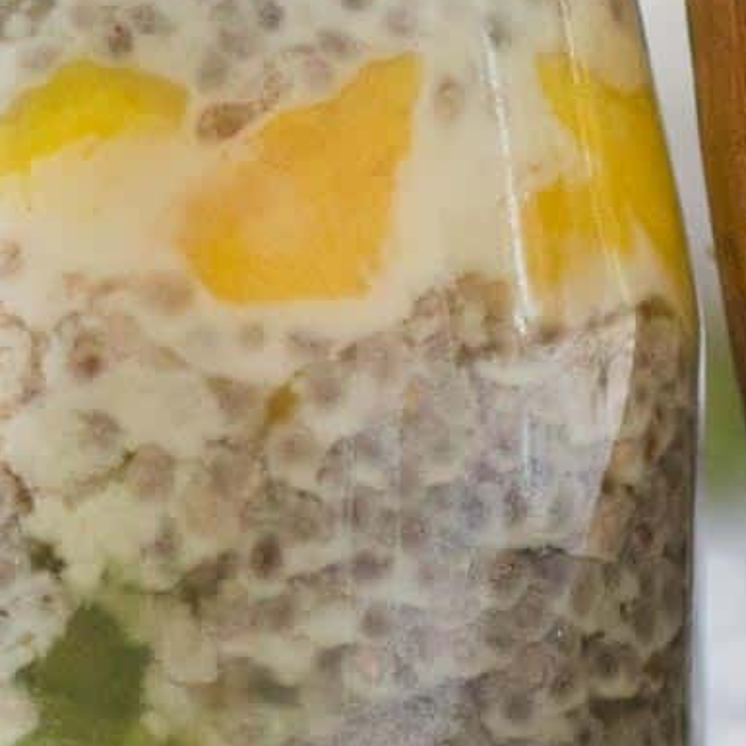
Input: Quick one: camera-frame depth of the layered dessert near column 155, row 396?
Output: Depth: 363mm.
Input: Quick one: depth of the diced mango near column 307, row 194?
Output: Depth: 366mm.
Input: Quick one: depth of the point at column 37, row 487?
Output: Depth: 364mm.
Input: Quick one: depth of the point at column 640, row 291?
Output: Depth: 381mm.
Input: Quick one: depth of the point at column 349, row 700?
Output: Depth: 367mm.
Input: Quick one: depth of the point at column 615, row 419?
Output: Depth: 377mm.
